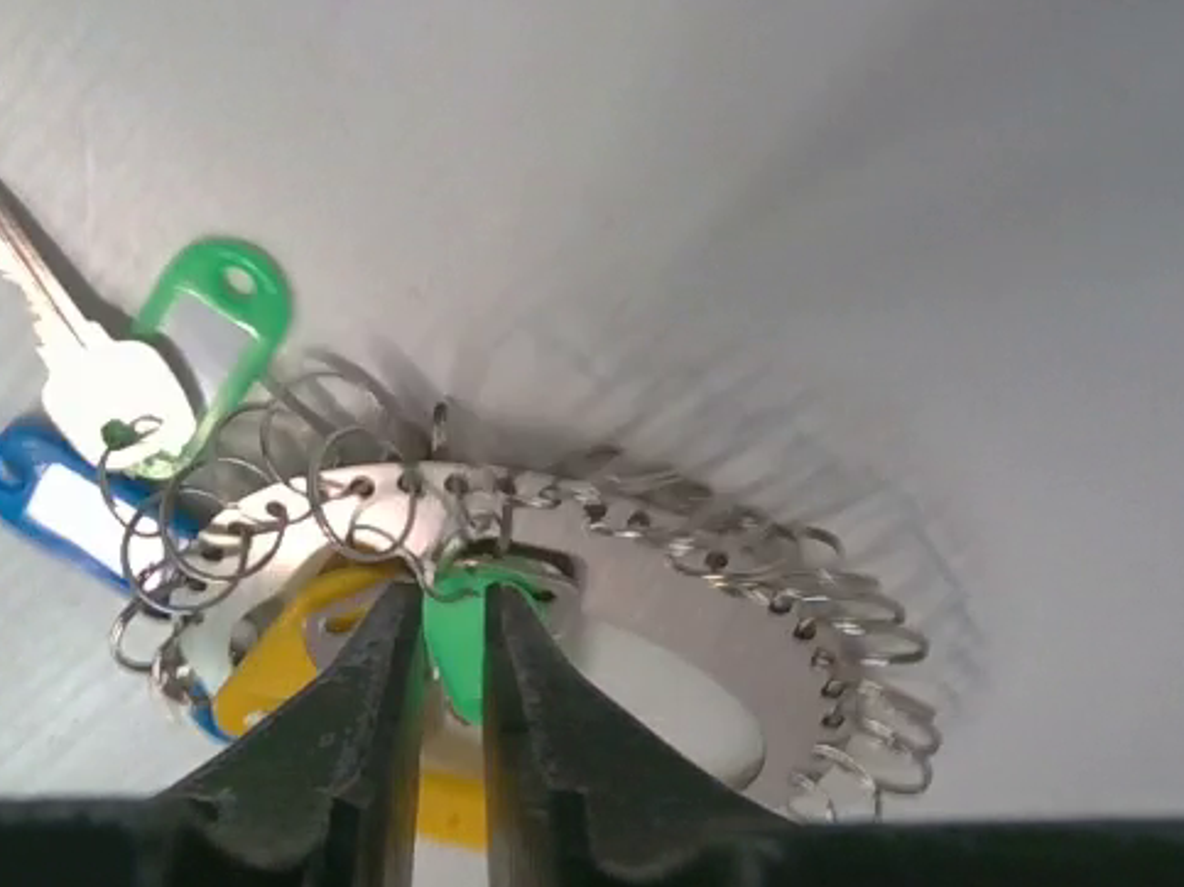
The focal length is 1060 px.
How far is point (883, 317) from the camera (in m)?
0.167
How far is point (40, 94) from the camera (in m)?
0.163
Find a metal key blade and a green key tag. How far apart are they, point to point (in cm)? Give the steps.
Metal key blade: pixel (15, 260), depth ~ 17.8 cm
Green key tag: pixel (219, 309), depth ~ 17.9 cm
Gap in the image plane ~ 3.5 cm
Depth gap = 17.9 - 17.8 = 0.1 cm
Total distance = sqrt(gap in the image plane**2 + depth gap**2) = sqrt(3.5**2 + 0.1**2) = 3.5 cm
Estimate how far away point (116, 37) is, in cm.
15.7
